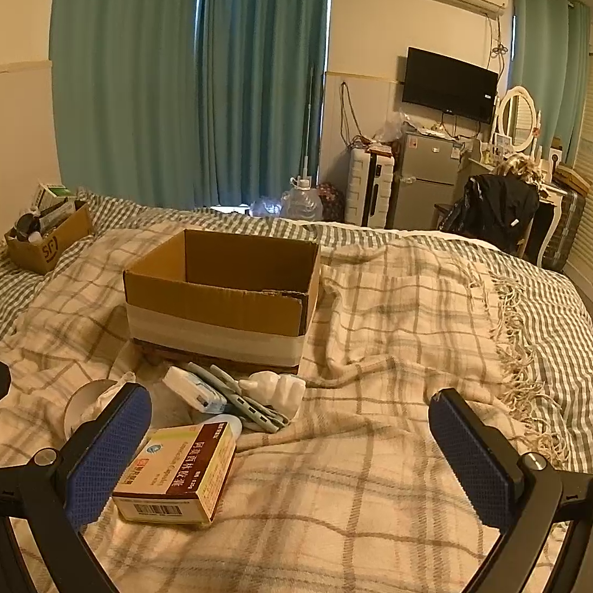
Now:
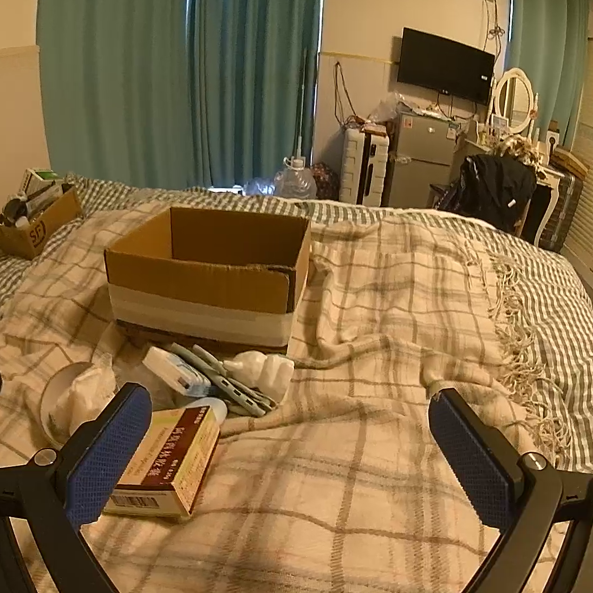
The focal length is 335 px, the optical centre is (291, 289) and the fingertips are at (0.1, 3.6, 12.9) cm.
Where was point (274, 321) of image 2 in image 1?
[286, 343]
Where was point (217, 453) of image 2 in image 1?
[234, 465]
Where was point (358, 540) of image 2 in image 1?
[367, 543]
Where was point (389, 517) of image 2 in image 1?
[395, 522]
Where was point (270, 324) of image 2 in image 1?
[282, 345]
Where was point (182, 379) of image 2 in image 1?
[201, 397]
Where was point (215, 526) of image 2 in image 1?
[236, 531]
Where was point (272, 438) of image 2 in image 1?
[285, 452]
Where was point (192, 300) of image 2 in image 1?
[209, 322]
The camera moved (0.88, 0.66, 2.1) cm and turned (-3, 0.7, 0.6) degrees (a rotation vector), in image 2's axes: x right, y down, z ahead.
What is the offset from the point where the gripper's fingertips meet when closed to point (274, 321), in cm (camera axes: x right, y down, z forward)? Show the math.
Match in image 1: (286, 343)
Lens distortion: small
Corrected for the turn = (286, 343) rotated by (3, -0.7, -0.6) degrees = (282, 325)
Disparity in x = 282 − 274 = 8 px, too small to triangulate
Estimated depth ≈ 34.5 cm
Right of the camera = (x − centre x) × depth / focal length = (274 − 291) × 34.5 / 335 = -1.8 cm
Down from the camera = (y − centre y) × depth / focal length = (321 − 289) × 34.5 / 335 = 3.3 cm
From the fingertips = (right, down, depth) − fingertips = (-1.8, 3.3, 34.5) − (0.1, 3.6, 12.9) = (-1.9, -0.3, 21.6) cm
Between the fingers? no
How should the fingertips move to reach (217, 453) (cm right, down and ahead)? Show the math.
Match in image 1: (234, 465)
Lens distortion: too large to triangulate
Estimated depth ≈ 23.8 cm
Right of the camera ≈ -5.9 cm
Down from the camera ≈ 13.0 cm
From the fingertips = (right, down, depth) − fingertips = (-5.9, 13.0, 23.8) − (0.1, 3.6, 12.9) = (-6.0, 9.4, 10.9) cm
Between the fingers? no
